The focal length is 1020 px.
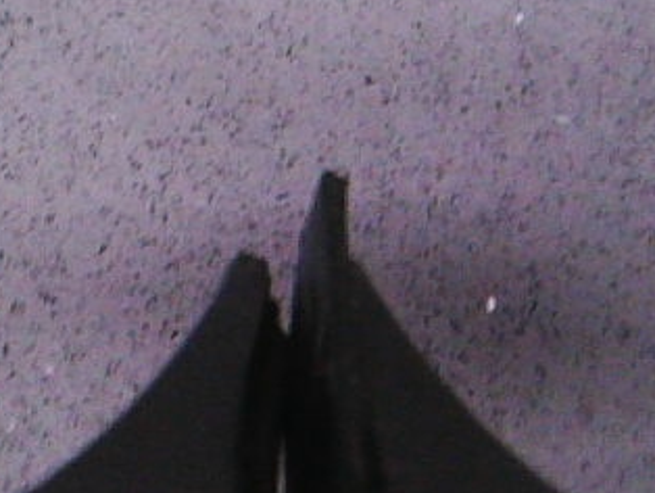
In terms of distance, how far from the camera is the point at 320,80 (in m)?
0.321

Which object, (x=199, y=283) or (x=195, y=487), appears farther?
(x=199, y=283)

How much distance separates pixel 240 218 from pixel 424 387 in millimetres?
227

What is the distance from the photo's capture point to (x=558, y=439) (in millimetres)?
295

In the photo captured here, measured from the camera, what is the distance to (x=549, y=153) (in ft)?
1.015

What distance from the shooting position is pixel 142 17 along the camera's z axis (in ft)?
1.086

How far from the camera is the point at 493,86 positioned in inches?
12.39

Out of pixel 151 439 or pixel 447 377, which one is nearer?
pixel 151 439

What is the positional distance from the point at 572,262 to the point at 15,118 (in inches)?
7.10

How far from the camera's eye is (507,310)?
0.302 m

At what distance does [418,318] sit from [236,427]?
0.223 meters

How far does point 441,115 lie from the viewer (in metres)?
0.315

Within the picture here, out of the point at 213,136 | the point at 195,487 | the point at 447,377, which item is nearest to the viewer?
the point at 195,487

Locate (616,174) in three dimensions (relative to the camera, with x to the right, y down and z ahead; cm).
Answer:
(8.6, -2.1, 30.6)

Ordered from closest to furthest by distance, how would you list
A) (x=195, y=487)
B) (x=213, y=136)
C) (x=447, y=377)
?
(x=195, y=487)
(x=447, y=377)
(x=213, y=136)

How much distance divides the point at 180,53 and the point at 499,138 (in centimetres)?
10.6

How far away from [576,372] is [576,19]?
10.7cm

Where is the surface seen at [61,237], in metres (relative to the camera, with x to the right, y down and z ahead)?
(-0.083, -0.003, 0.320)

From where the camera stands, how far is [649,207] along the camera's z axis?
0.995 ft

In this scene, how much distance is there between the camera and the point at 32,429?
0.311 metres

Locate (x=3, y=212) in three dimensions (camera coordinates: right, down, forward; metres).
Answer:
(-0.102, -0.011, 0.324)

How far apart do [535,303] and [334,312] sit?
20.5 cm

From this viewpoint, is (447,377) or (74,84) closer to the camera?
(447,377)
